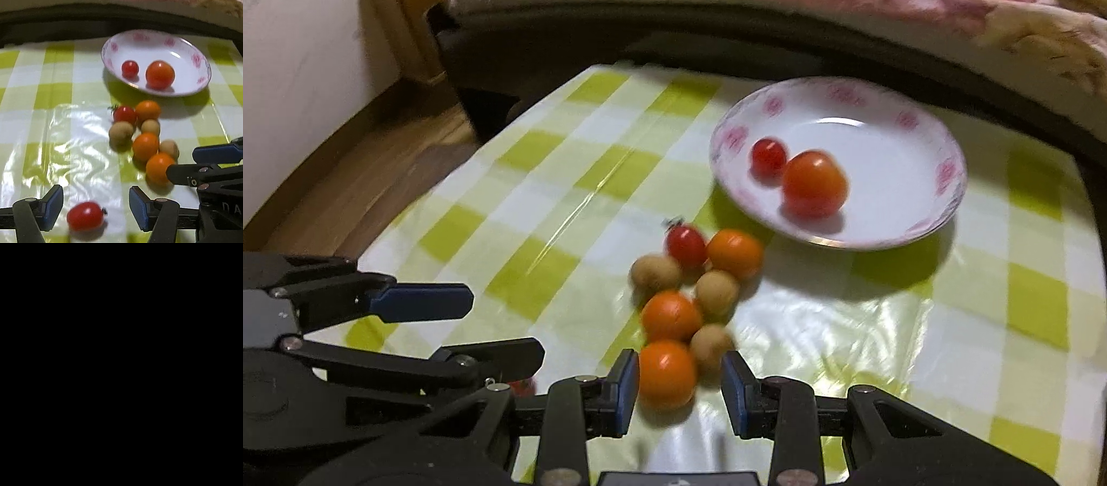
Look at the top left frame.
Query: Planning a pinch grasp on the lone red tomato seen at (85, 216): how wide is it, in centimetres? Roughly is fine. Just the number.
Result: 4
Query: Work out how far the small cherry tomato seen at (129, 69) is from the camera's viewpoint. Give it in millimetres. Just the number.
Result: 292
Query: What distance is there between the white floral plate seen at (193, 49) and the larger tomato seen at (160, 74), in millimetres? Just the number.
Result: 122
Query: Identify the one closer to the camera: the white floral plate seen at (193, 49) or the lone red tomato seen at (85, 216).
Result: lone red tomato
